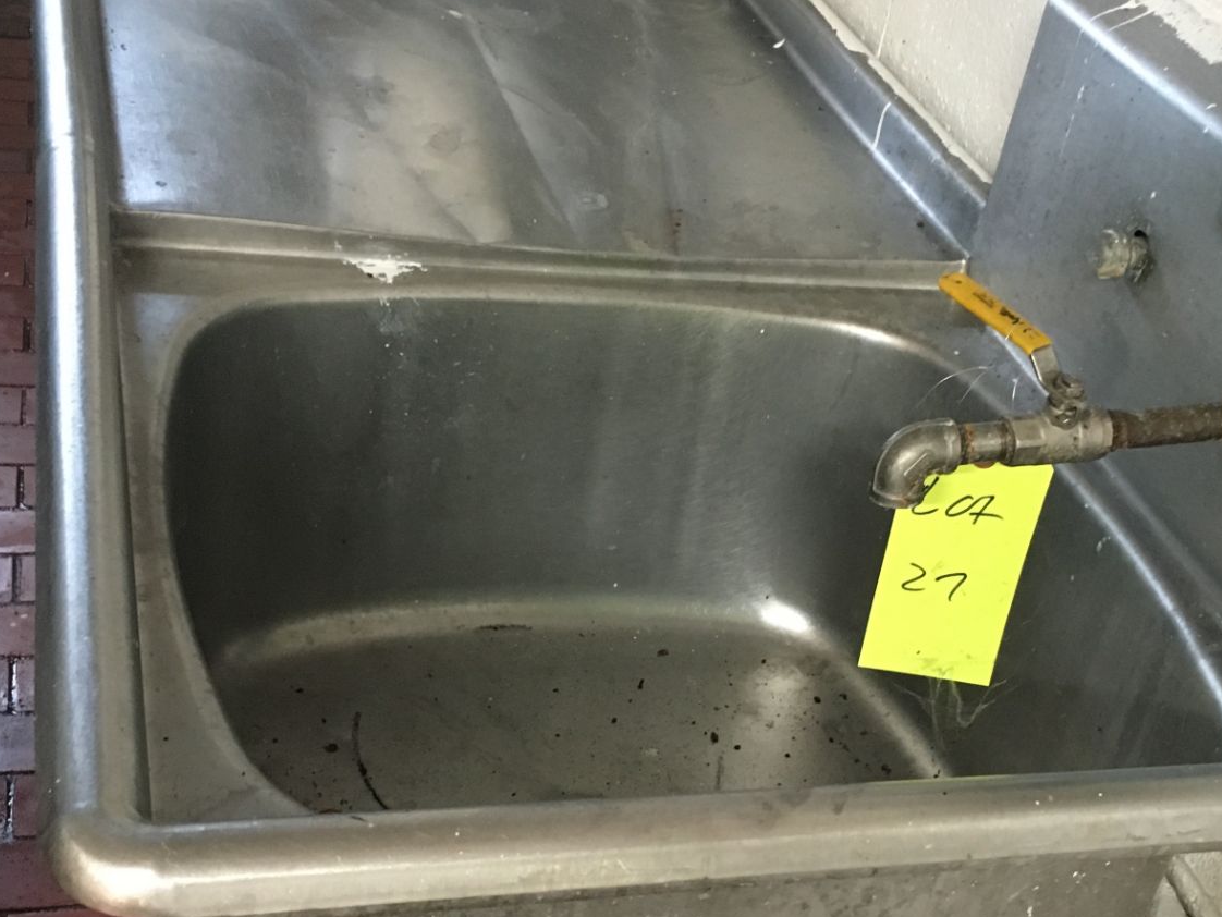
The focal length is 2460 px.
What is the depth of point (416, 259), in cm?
144.0
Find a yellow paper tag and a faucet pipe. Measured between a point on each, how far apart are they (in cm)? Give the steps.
Yellow paper tag: at (955, 574), depth: about 129.0 cm
Faucet pipe: at (1083, 436), depth: about 120.0 cm
Difference in the image plane: about 8.4 cm
Depth difference = 129.0 - 120.0 = 9.0 cm
Total distance = sqrt(difference in the image plane^2 + depth difference^2) = sqrt(8.4^2 + 9.0^2) = 12.3 cm
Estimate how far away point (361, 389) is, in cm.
144.7
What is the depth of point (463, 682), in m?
1.52
